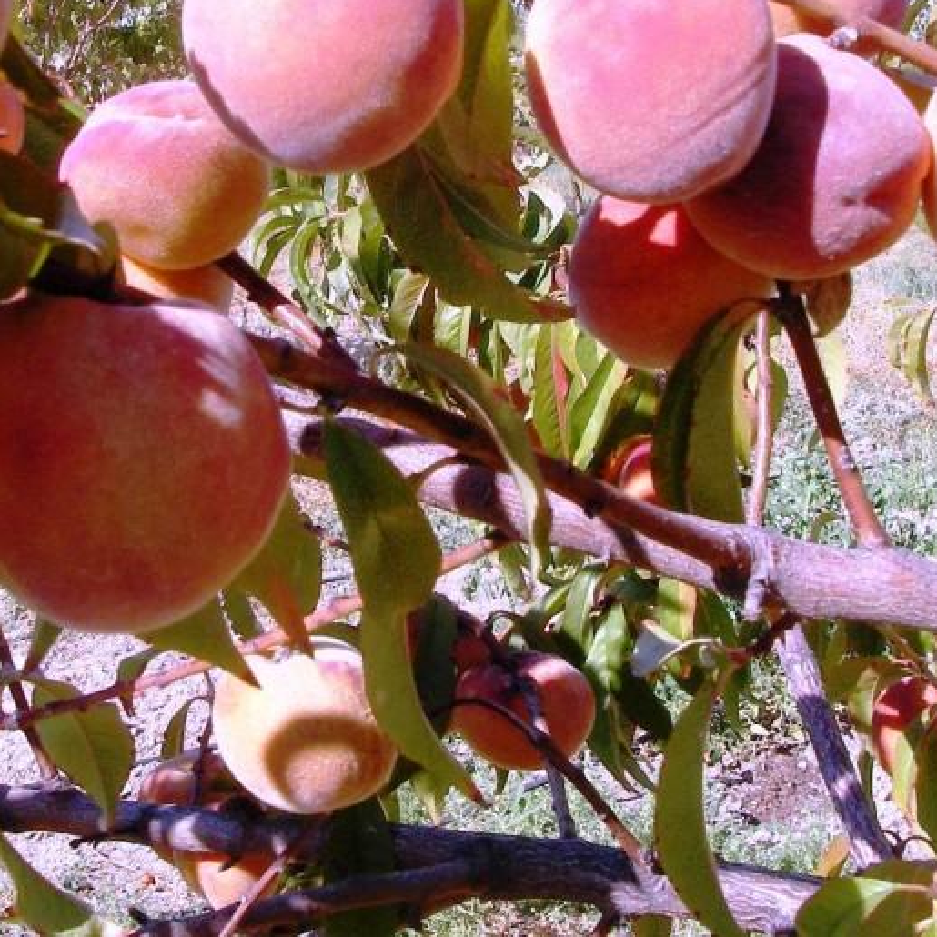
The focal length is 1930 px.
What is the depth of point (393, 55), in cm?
42.6
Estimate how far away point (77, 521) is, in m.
0.350
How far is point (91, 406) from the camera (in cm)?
35.0
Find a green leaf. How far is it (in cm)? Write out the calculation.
Pixel: (388, 588)
Endpoints: (359, 435), (428, 770)
Size in the image = sqrt((428 - 359)^2 + (770 - 435)^2) = 342 px
True size ≈ 8.2 cm
Distance = focal length * true size / size in the image = 1930 * 8.2 / 342 = 46.3 cm
